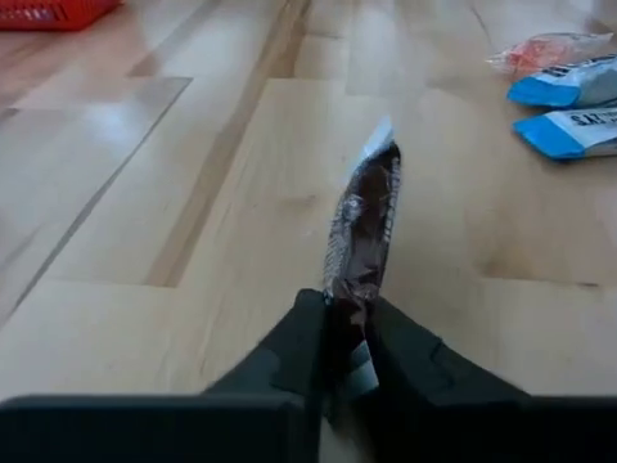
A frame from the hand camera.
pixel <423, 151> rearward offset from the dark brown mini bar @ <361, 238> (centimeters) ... 7.9
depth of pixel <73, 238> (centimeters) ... 13.8
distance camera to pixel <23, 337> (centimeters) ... 10.9
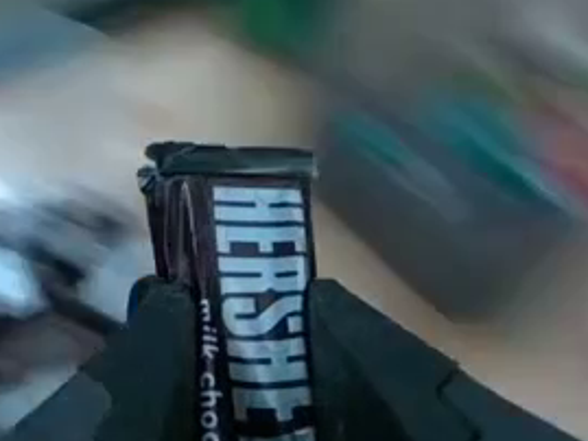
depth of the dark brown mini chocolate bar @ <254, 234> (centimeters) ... 9.8
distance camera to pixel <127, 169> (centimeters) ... 32.0
